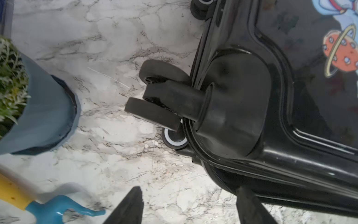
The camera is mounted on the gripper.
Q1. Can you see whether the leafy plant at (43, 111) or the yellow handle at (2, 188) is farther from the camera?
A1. The yellow handle.

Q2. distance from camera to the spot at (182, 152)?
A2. Around 295 mm.

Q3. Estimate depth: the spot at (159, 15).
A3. Around 351 mm.

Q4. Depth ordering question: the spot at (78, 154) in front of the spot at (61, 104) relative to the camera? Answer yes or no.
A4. No.

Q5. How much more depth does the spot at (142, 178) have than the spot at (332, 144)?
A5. Around 198 mm.

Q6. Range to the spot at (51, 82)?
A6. Around 225 mm.

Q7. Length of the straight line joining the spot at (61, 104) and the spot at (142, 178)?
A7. Around 179 mm.

